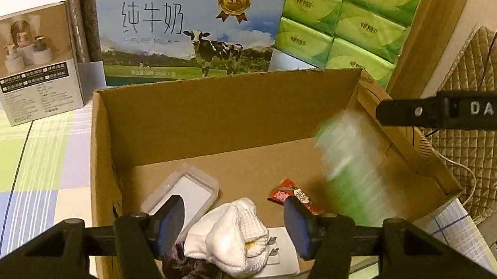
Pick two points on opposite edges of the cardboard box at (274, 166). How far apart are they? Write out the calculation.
Actual size ≈ 18.0 cm
Endpoints: (270, 72), (277, 225)
Size in pixels = sqrt((277 - 270)^2 + (225 - 72)^2) = 153 px
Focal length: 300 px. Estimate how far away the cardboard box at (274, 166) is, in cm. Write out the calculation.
Depth = focal length * actual size / size in pixels = 300 * 18.0 / 153 = 35.3 cm
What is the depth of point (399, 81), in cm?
82.9
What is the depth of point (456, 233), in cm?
34.7
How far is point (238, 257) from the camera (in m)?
0.22
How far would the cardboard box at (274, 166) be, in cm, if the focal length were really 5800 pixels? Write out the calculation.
Depth = focal length * actual size / size in pixels = 5800 * 18.0 / 153 = 682.4 cm
